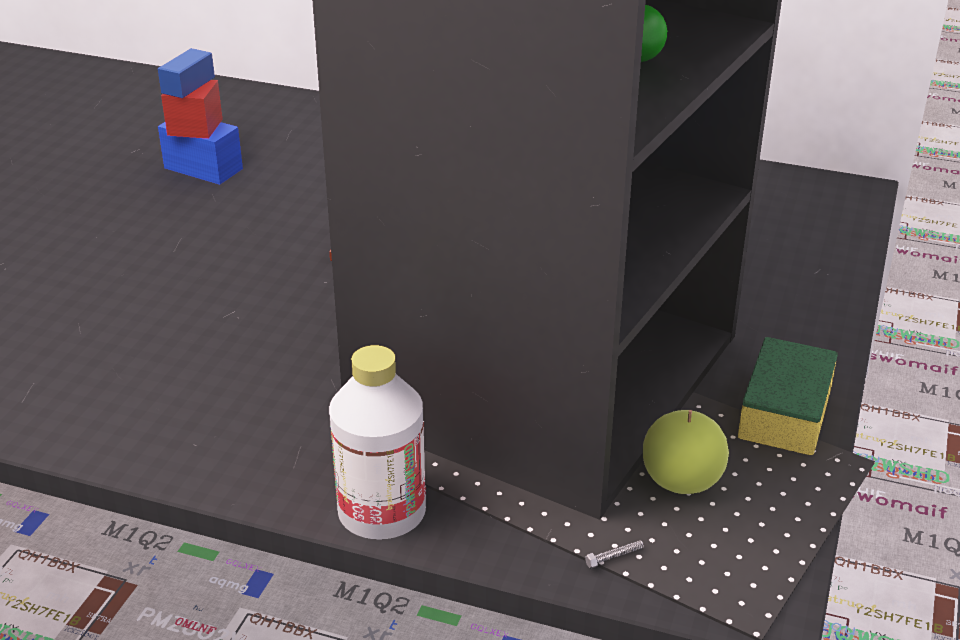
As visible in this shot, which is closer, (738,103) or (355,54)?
(355,54)

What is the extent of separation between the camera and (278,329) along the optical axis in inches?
46.26

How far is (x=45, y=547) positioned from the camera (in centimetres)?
199.6

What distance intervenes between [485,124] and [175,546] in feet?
4.382

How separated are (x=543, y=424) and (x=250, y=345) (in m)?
0.326

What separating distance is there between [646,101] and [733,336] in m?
0.345

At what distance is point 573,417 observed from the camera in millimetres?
932

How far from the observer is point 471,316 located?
36.77 inches

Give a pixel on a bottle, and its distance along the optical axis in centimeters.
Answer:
(378, 448), 90.8 centimeters

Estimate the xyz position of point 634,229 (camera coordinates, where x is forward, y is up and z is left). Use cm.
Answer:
(101.6, 7.0, -12.0)

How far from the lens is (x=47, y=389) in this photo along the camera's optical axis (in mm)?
1103

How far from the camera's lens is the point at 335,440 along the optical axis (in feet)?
3.033

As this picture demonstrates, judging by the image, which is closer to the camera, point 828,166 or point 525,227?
point 525,227

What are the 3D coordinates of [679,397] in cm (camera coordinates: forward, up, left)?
(107.5, -6.4, -16.4)

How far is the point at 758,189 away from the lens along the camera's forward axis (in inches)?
54.54

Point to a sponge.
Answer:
(787, 395)

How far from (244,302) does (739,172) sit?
465 mm

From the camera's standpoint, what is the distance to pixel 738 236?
3.594 feet
